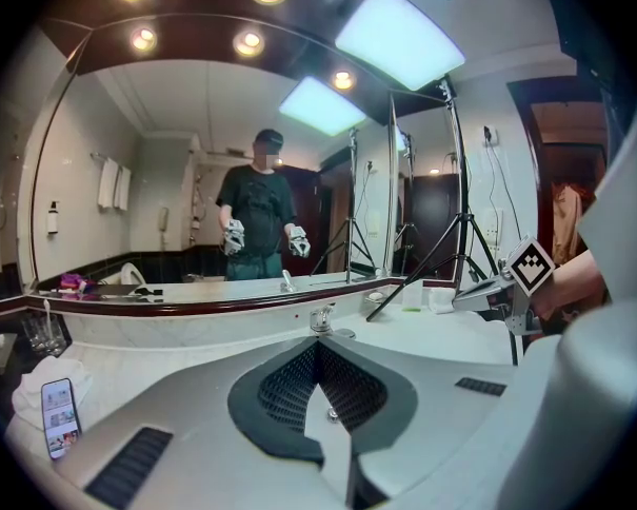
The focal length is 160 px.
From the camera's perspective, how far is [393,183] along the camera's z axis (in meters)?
0.692

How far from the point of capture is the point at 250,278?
3.257 feet

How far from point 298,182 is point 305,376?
2104 mm

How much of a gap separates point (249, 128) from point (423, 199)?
178.4cm

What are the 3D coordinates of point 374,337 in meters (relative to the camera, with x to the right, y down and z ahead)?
(0.178, 0.262, 0.457)

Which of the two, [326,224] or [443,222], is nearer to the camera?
[443,222]

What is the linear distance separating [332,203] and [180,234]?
183.9 cm

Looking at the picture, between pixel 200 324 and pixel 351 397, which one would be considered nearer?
pixel 351 397

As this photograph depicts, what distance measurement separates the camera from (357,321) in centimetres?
55.3

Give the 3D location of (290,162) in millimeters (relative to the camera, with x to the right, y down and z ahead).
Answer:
(-374, -1233, 1937)

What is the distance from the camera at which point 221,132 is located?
129.9 centimetres

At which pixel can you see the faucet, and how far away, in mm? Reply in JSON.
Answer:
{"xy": [320, 319], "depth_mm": 390}

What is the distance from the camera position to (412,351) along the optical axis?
14.82 inches

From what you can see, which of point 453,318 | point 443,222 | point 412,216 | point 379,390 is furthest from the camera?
point 412,216

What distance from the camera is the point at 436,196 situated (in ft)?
2.662

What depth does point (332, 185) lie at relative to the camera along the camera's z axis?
6.617ft

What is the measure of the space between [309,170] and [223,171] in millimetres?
1067

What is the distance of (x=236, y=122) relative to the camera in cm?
123.7
